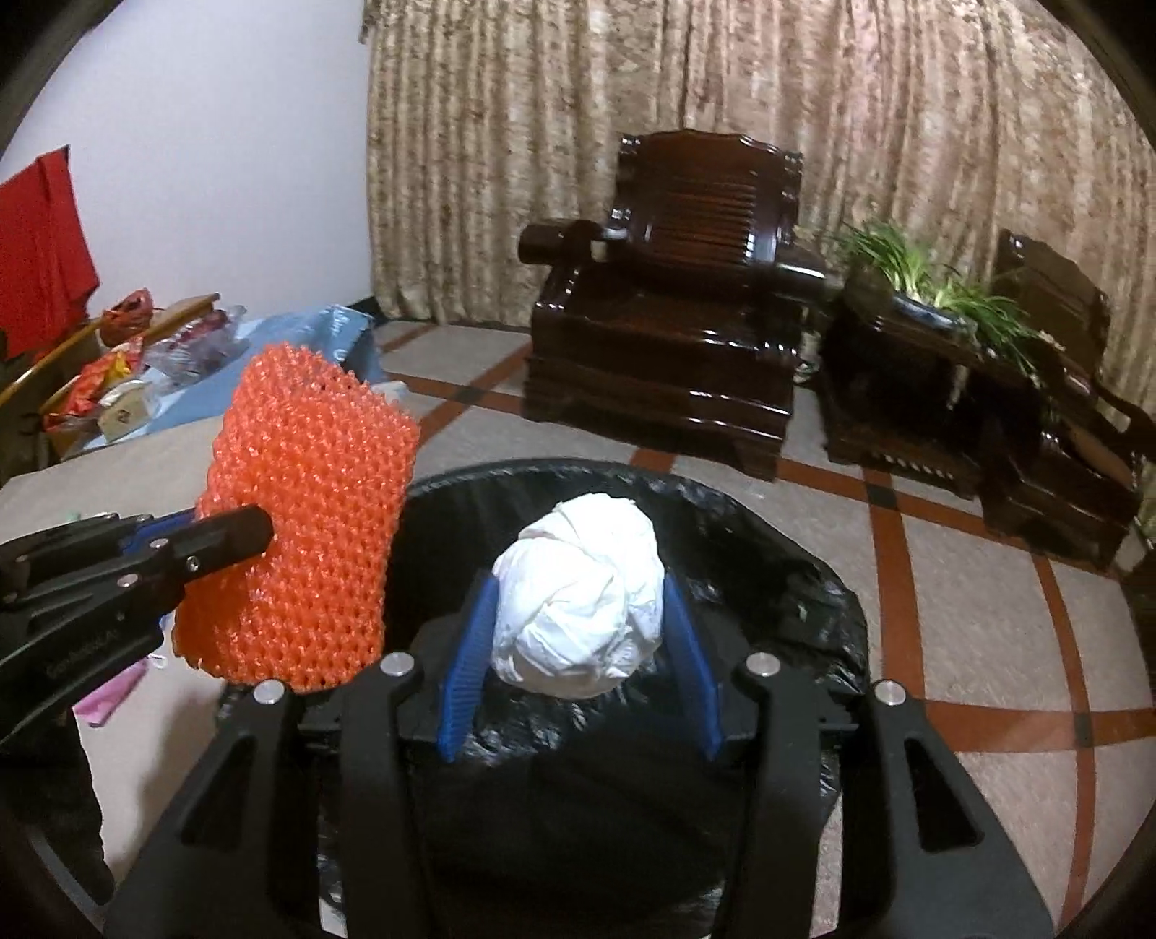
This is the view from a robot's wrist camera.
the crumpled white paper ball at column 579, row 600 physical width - 0.040 m
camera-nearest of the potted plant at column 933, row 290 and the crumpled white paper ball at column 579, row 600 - the crumpled white paper ball
